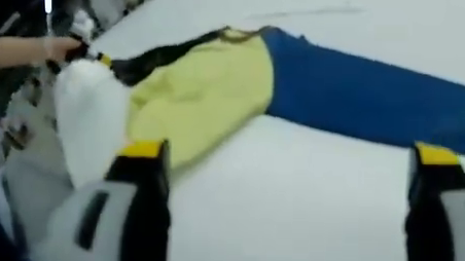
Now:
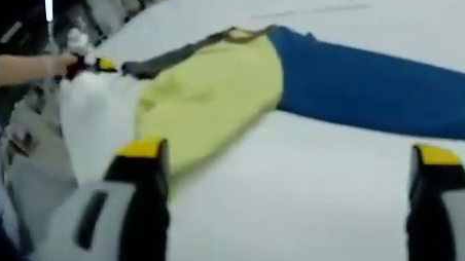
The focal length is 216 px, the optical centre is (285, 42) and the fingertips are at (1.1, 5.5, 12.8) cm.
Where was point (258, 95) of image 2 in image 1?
[249, 97]
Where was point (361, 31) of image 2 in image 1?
[355, 35]
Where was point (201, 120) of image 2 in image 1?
[192, 120]
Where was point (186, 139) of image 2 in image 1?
[178, 138]
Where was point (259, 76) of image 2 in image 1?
[251, 78]
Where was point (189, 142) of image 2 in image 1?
[181, 142]
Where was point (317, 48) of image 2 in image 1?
[310, 52]
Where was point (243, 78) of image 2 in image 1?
[235, 79]
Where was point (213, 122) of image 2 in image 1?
[203, 123]
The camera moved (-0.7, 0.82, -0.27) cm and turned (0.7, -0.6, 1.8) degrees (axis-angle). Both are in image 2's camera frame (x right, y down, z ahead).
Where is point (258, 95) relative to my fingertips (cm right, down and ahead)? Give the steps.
In image 1: (249, 97)
Lens distortion: small
With the camera's turn undone = (249, 97) rotated by (-0.7, 0.6, -1.8) degrees = (253, 101)
Disparity in y = 101 − 95 = 6 px, too small to triangulate
Estimated depth ≈ 28.6 cm
Right of the camera = (x − centre x) × depth / focal length = (258 − 285) × 28.6 / 216 = -3.6 cm
Down from the camera = (y − centre y) × depth / focal length = (95 − 42) × 28.6 / 216 = 7.0 cm
Offset = (right, down, depth) − fingertips = (-3.6, 7.0, 28.6) − (1.1, 5.5, 12.8) = (-4.7, 1.5, 15.8) cm
Would the fingertips close on that exact spot? no
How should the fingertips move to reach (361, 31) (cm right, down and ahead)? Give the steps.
In image 1: (355, 35)
Lens distortion: small
With the camera's turn undone = (355, 35) rotated by (-0.7, 0.6, -1.8) degrees = (357, 35)
Disparity in x = 357 − 361 = -4 px, too small to triangulate
Estimated depth ≈ 35.6 cm
Right of the camera ≈ 13.1 cm
Down from the camera ≈ -2.0 cm
Offset = (right, down, depth) − fingertips = (13.1, -2.0, 35.6) − (1.1, 5.5, 12.8) = (12.0, -7.5, 22.8) cm
Would the fingertips close on that exact spot? no
